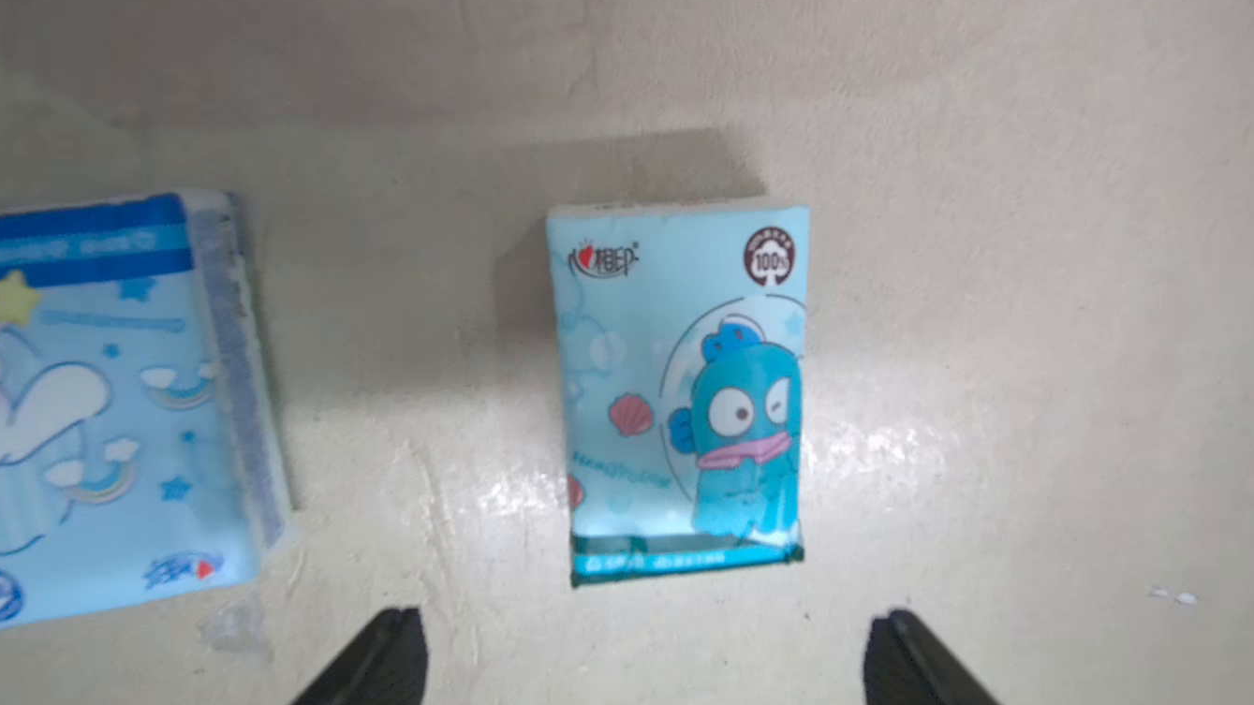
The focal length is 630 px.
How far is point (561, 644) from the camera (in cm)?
15.8
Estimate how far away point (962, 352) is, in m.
0.156
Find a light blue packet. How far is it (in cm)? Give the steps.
Pixel: (676, 280)
Edges: (676, 205), (703, 569)
Apparent size = √((703 - 676)² + (569 - 205)²) = 365 px
Physical size ≈ 6.9 cm
Distance from the camera = focal length · physical size / apparent size = 630 · 6.9 / 365 = 11.9 cm
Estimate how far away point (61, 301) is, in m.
0.107
